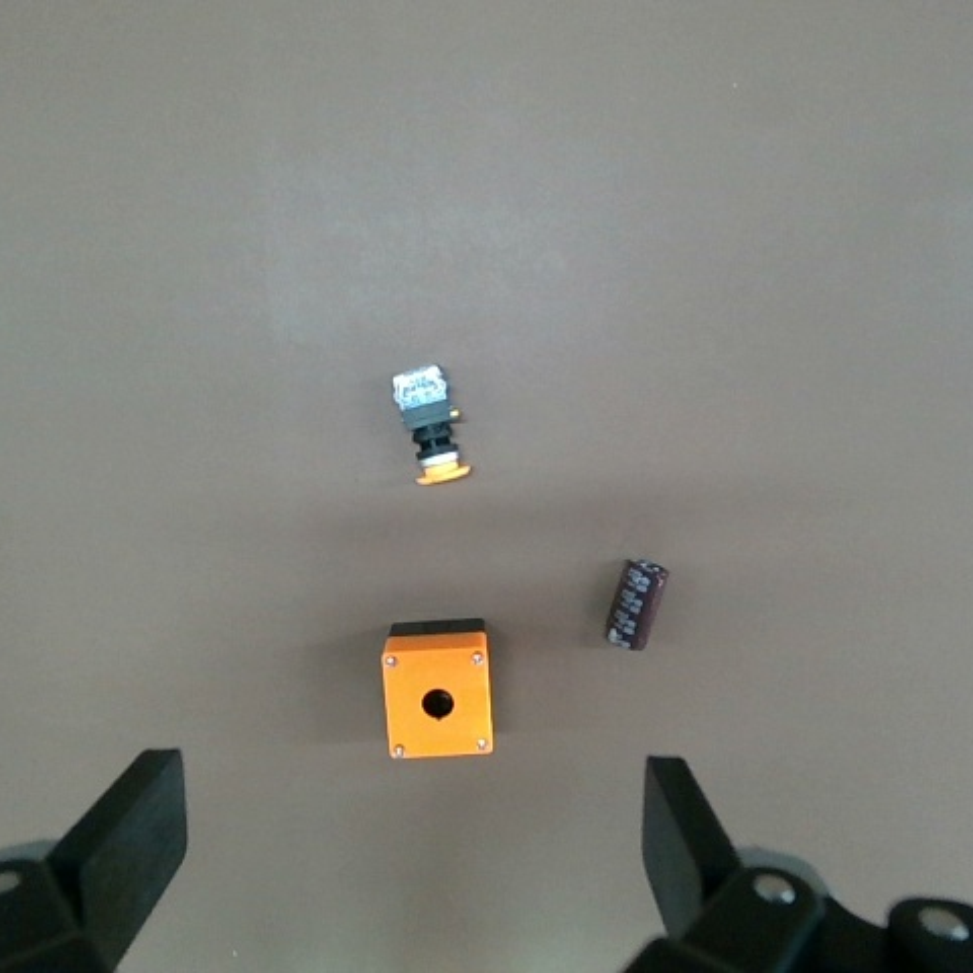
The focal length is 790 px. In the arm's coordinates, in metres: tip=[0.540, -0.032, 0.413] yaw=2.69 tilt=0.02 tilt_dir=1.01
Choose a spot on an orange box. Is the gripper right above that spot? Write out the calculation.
Orange box: at (434, 659)
Going straight down, the gripper lands at: (454, 495)
Gap right in the picture ~ -0.014 m
Gap up in the picture ~ -0.104 m
Picture right, in the arm's axes = (cos(yaw), sin(yaw)) = (cos(2.69), sin(2.69)) = (-0.900, 0.436)
Picture up, in the arm's axes = (-sin(yaw), cos(yaw)) = (-0.436, -0.900)
Move = gap right * picture right + gap up * picture up = -0.014 * (-0.900, 0.436) + (-0.104) * (-0.436, -0.900) = (0.058, 0.087) m
New position = tip + move = (0.540, -0.032) + (0.058, 0.087) = (0.598, 0.055) m
Distance to move = sqrt(0.058**2 + 0.087**2) = 0.105 m
Lined up (within 0.02 m)? 0.105 >= 0.02, so no
